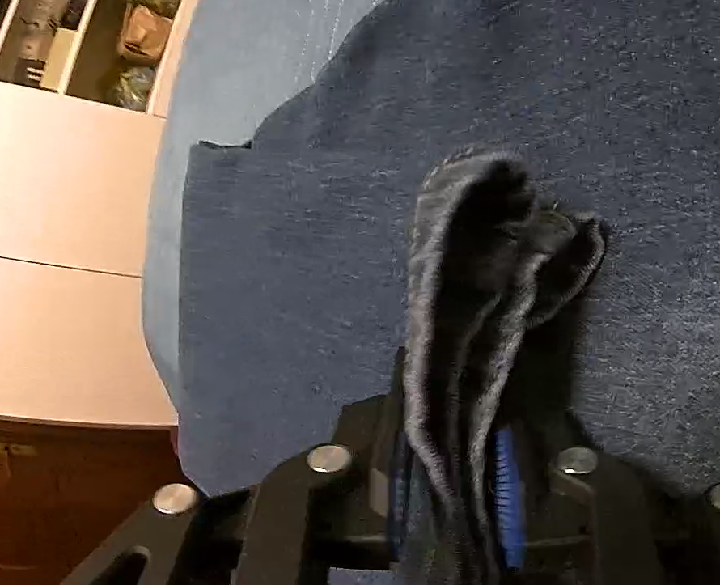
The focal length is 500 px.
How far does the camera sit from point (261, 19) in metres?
0.398

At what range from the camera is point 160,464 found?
5.843 feet

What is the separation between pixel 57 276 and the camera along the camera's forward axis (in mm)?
1325

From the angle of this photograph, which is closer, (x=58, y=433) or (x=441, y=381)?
(x=441, y=381)

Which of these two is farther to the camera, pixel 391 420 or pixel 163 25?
pixel 163 25

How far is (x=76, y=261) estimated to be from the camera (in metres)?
1.350

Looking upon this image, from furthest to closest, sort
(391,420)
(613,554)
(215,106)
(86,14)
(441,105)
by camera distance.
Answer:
(86,14) > (215,106) > (441,105) > (391,420) > (613,554)

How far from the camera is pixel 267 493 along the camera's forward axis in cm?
7.8

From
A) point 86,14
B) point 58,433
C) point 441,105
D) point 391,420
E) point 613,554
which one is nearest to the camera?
point 613,554

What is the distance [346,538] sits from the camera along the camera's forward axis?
0.235ft

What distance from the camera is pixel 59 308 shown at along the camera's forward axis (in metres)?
1.345

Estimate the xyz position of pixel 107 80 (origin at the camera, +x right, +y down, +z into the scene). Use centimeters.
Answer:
(-83.4, -63.3, 133.2)

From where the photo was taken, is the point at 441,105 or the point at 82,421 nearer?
the point at 441,105

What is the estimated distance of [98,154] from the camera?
4.333ft

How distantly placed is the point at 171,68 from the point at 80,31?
1.139ft

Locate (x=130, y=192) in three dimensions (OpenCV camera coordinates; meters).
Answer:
(-0.717, -0.283, 1.396)

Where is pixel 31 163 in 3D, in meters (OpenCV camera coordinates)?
(-1.008, -0.344, 1.217)

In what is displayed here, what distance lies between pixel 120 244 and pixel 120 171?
219mm

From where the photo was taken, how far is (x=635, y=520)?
6.1cm

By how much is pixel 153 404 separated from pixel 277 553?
165.5cm

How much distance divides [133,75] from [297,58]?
136.8cm

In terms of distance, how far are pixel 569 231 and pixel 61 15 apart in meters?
1.757

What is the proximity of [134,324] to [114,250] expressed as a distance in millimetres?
238
